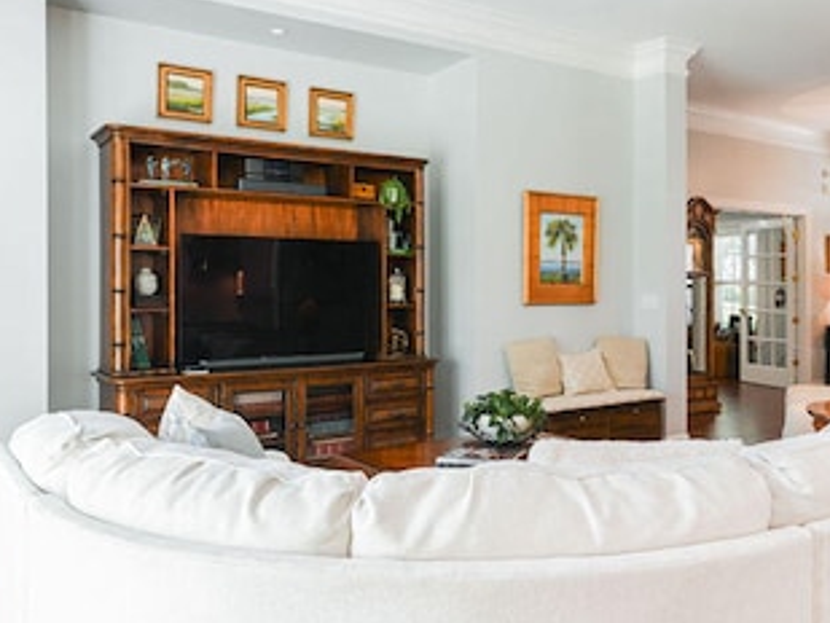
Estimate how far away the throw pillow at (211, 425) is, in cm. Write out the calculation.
Endpoints: (164, 405), (265, 455)
Actual size: about 31.5 cm
Size in pixels = sqrt((265 - 164)^2 + (455 - 405)^2) = 113 px
Focal length: about 820 px
Distance = focal length * actual size / size in pixels = 820 * 31.5 / 113 = 228.6 cm
